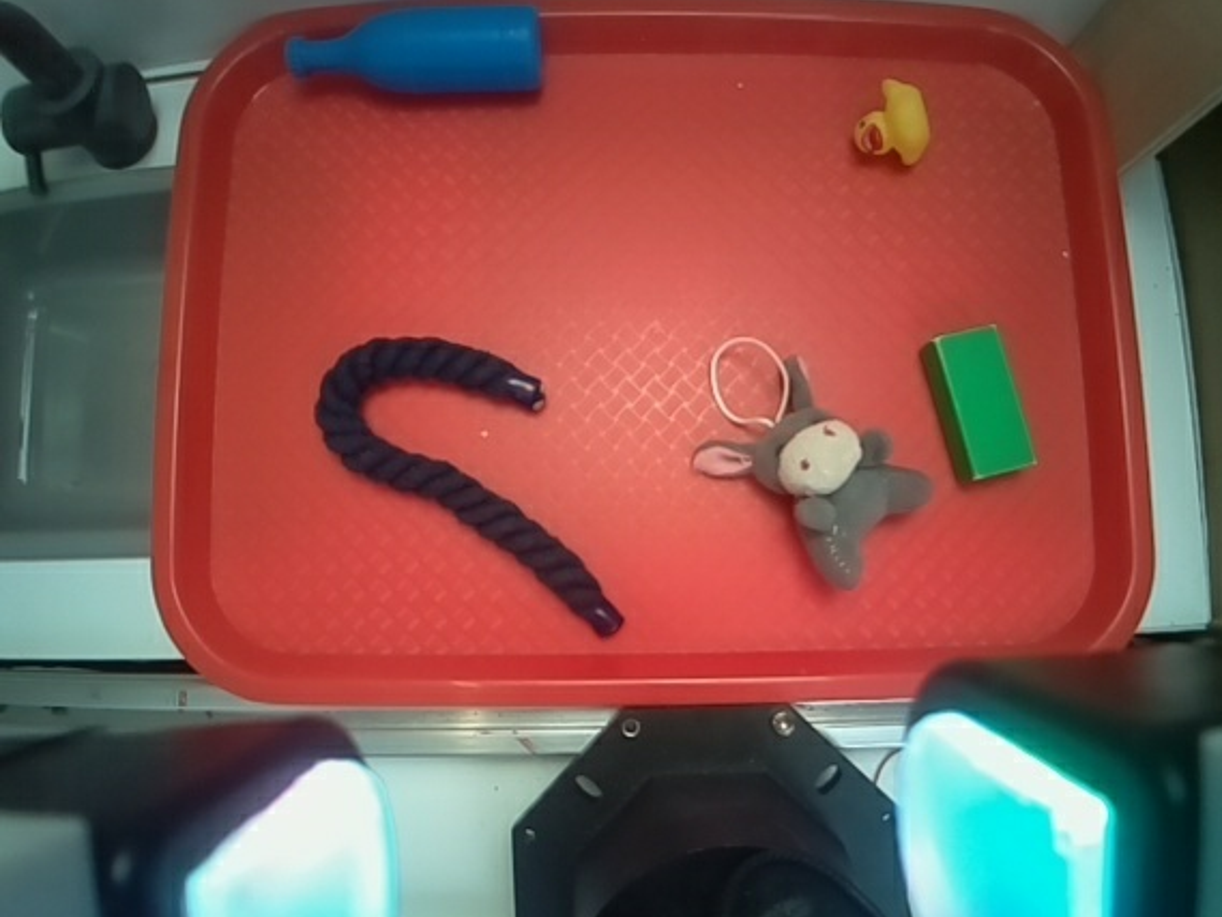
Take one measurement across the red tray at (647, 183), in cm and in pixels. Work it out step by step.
Actual size ~ 40.9 cm
Edge pixels: (165, 357), (1135, 343)
Apparent size = sqrt((1135 - 165)**2 + (357 - 343)**2) = 970 px
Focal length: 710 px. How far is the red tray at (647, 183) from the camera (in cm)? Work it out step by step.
Distance from the camera = focal length * actual size / apparent size = 710 * 40.9 / 970 = 29.9 cm
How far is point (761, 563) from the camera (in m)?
0.289
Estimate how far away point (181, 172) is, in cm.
29.1
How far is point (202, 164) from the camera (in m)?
0.292
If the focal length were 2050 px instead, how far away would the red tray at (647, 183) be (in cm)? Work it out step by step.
Distance from the camera = focal length * actual size / apparent size = 2050 * 40.9 / 970 = 86.4 cm
